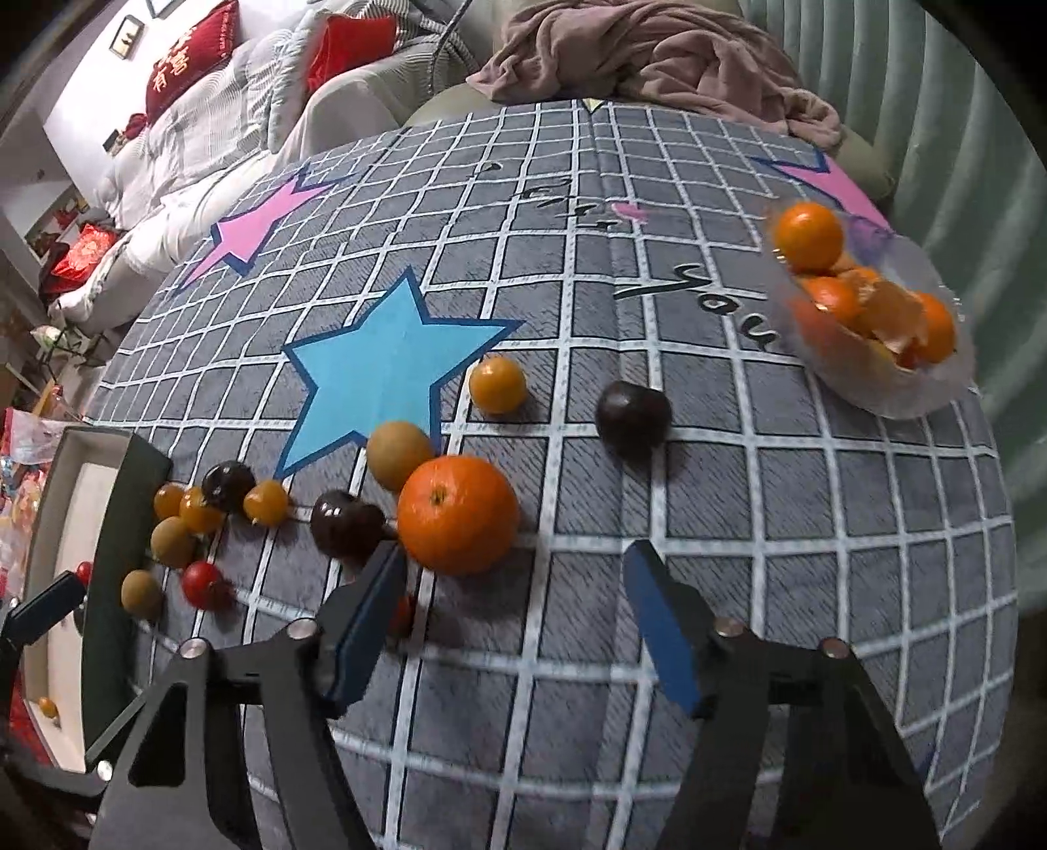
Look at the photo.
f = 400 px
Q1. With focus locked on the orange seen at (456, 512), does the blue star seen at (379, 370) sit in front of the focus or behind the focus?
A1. behind the focus

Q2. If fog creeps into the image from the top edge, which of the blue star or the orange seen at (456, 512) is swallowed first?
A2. the blue star

